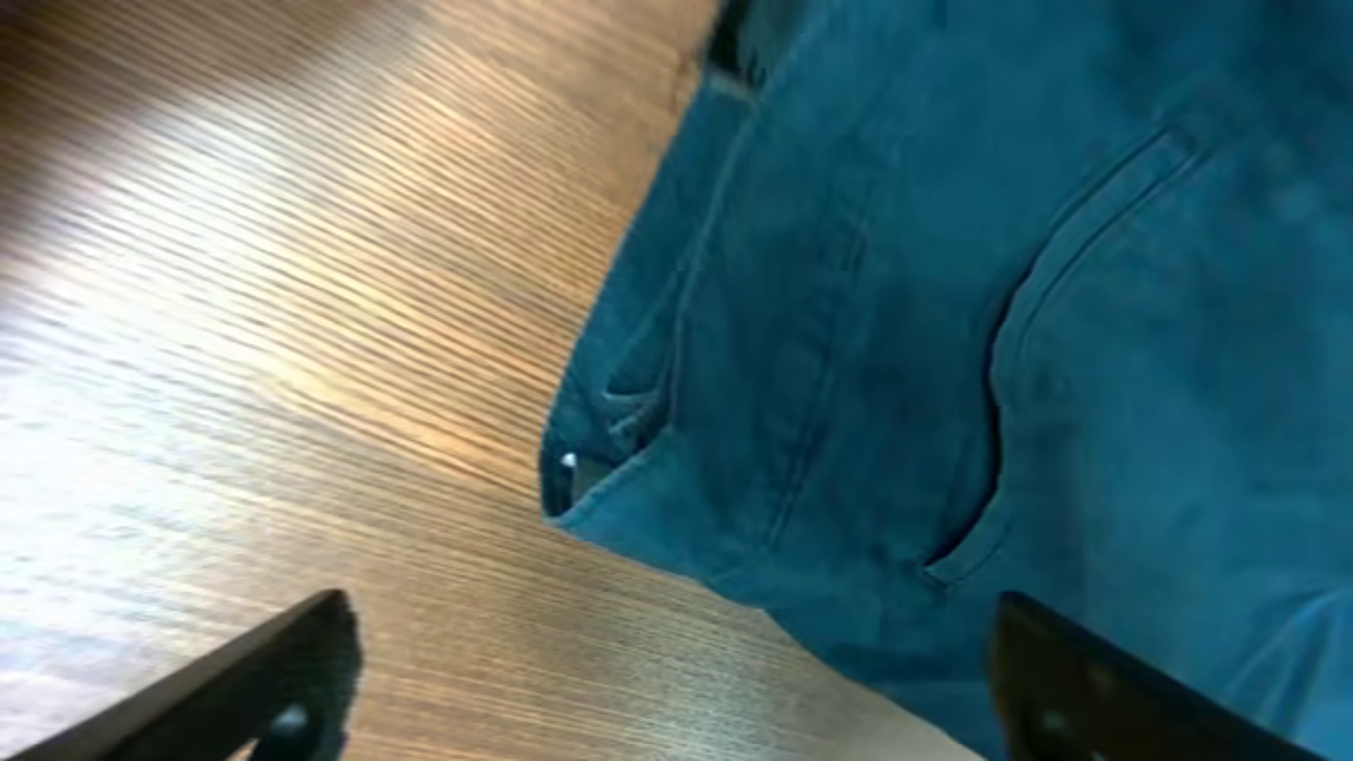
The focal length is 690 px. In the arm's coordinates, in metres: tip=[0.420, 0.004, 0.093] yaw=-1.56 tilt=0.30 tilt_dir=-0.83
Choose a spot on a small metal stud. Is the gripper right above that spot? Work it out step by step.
Small metal stud: pixel (569, 463)
Spot straight below the gripper: (596, 419)
Gap right in the image ≈ -0.007 m
Gap up in the image ≈ -0.014 m
Image right, in the arm's axes = (cos(yaw), sin(yaw)) = (cos(-1.56), sin(-1.56)) = (0.011, -1.000)
Image up, in the arm's axes = (-sin(yaw), cos(yaw)) = (1.000, 0.011)
Move = gap right · image right + gap up · image up = -0.007 · (0.011, -1.000) + (-0.014) · (1.000, 0.011) = (-0.014, 0.007) m
Target = tip + move = (0.420, 0.004) + (-0.014, 0.007) = (0.406, 0.011) m
Length of the move = √((-0.014)² + 0.007²) = 0.016 m
Lined up (within 0.02 m)? 0.016 < 0.02, so yes
